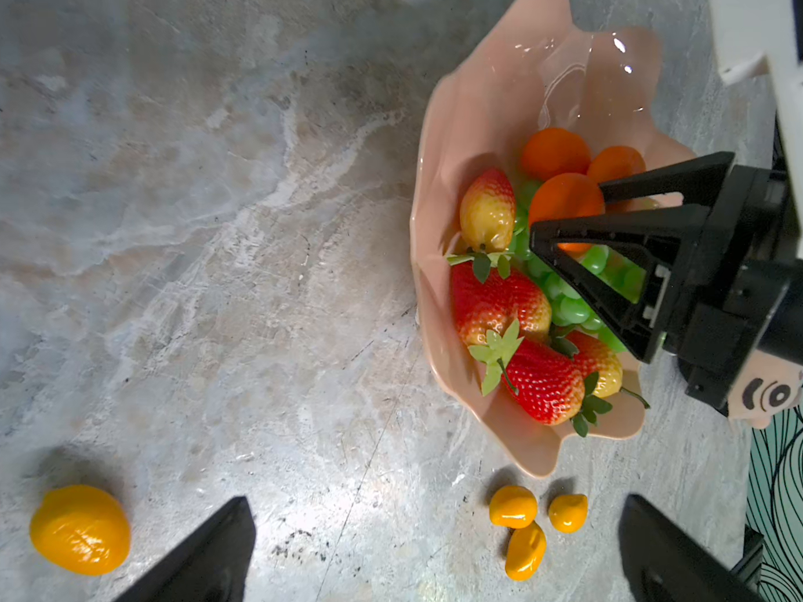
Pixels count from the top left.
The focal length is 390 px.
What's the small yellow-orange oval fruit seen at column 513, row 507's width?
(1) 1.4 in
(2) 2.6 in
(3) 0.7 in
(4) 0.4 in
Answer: 1
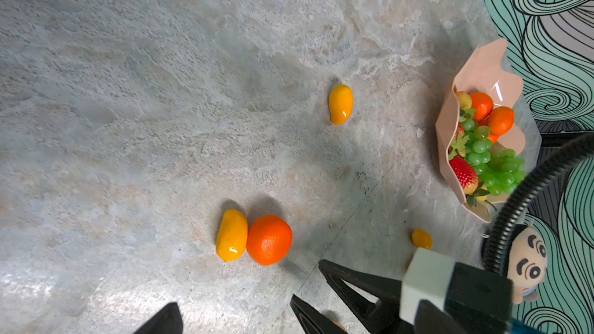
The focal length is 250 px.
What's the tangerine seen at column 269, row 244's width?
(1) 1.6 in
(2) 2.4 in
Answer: 1
